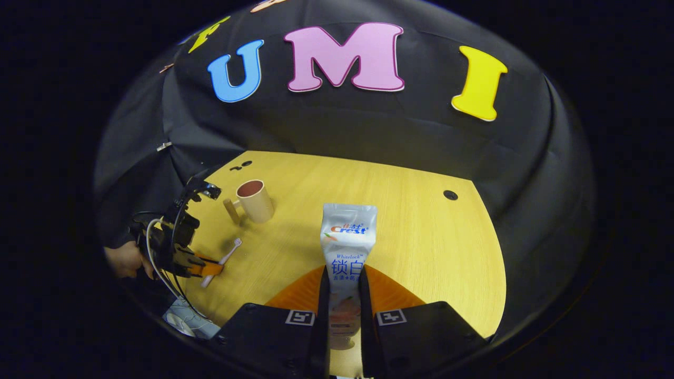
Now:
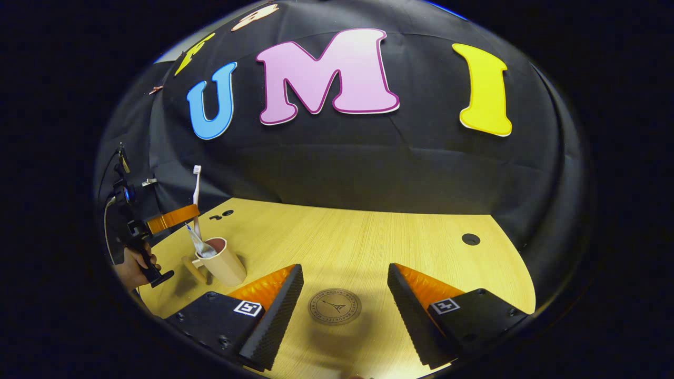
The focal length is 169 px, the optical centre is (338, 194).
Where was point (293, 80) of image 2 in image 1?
[319, 59]
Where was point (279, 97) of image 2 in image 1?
[306, 71]
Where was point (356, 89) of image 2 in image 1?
[371, 71]
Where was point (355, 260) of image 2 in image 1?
[360, 197]
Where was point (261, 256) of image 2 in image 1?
[285, 196]
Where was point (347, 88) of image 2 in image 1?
[364, 70]
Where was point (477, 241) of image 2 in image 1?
[455, 197]
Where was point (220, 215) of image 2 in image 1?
[239, 165]
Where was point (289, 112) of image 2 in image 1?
[314, 83]
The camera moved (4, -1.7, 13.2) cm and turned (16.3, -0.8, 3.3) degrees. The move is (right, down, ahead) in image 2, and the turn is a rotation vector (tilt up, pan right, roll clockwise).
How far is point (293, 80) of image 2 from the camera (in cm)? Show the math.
Same point in image 1: (319, 59)
Lens distortion: too large to triangulate
Depth by eye ≈ 32.2 cm
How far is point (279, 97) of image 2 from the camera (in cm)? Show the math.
Same point in image 1: (306, 71)
Lens distortion: too large to triangulate
Depth by eye ≈ 35.5 cm
